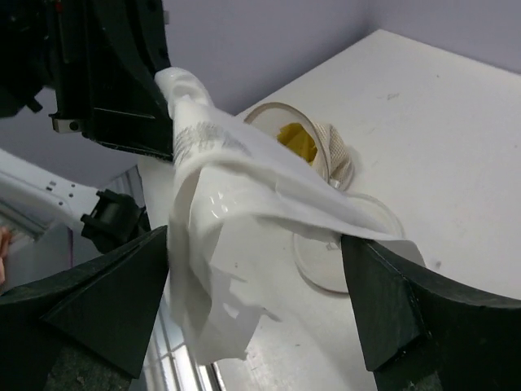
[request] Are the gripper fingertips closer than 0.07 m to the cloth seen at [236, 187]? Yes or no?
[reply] yes
